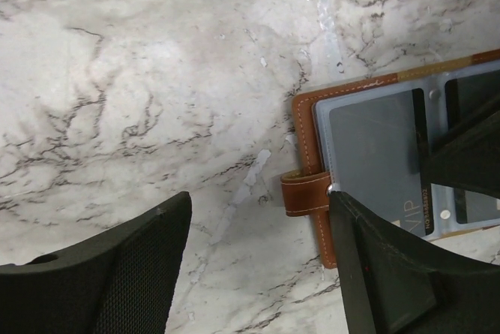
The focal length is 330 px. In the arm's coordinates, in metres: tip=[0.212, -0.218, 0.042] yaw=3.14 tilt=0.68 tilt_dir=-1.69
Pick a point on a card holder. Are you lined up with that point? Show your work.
Card holder: at (306, 182)
Going straight down, the gripper lands at: (256, 179)
Error right in the image ≈ 0.027 m
Error up in the image ≈ 0.000 m
Image right, in the arm's axes = (cos(yaw), sin(yaw)) = (cos(3.14), sin(3.14)) = (-1.000, 0.002)
Image up, in the arm's axes = (-sin(yaw), cos(yaw)) = (-0.002, -1.000)
Move = error right * image right + error up * image up = 0.027 * (-1.000, 0.002) + 0.000 * (-0.002, -1.000) = (-0.027, 0.000) m
Target = tip + move = (0.212, -0.218) + (-0.027, 0.000) = (0.185, -0.218) m
Length of the move = sqrt((-0.027)^2 + 0.000^2) = 0.027 m
Lined up (within 0.02 m)? 0.027 >= 0.02, so no
